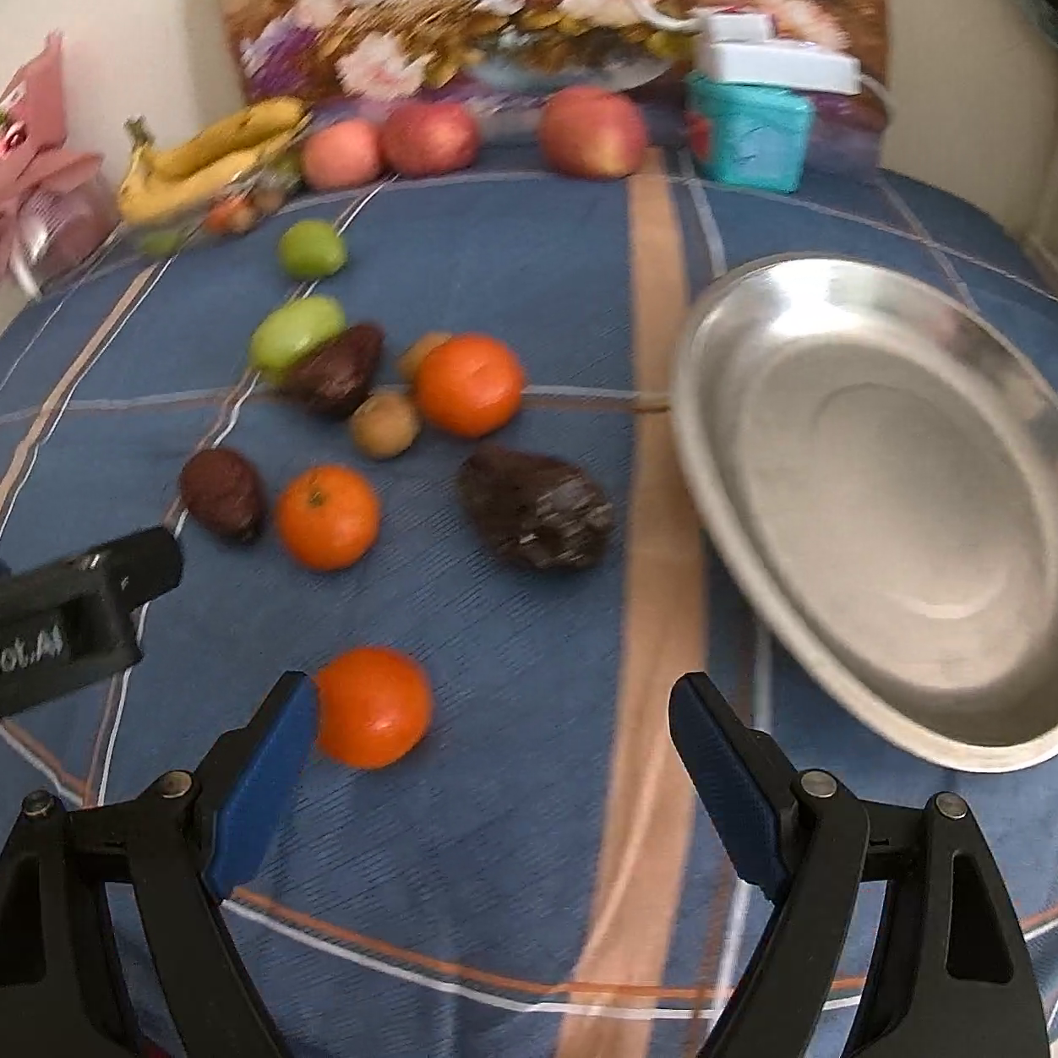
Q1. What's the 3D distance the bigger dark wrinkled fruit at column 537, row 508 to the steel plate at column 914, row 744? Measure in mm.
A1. Somewhere around 127 mm.

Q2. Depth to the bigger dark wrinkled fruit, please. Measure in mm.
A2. I'd say 147 mm.

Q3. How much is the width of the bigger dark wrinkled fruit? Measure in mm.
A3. Somewhere near 35 mm.

